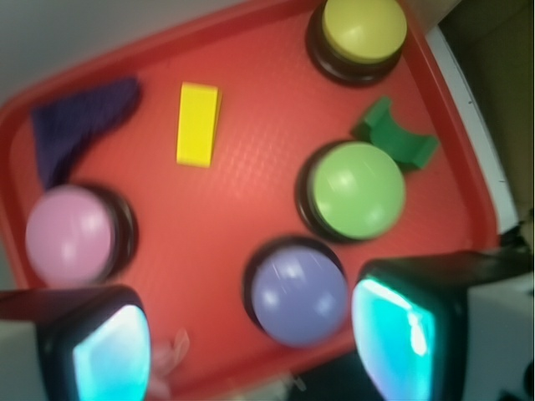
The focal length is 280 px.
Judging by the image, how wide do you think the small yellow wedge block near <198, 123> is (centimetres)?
3.0 cm
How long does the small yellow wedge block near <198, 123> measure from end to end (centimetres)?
6.4 cm
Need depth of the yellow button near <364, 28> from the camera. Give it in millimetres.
206 mm
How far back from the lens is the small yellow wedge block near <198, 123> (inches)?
8.7 in
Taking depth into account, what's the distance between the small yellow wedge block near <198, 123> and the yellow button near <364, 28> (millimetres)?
150 mm
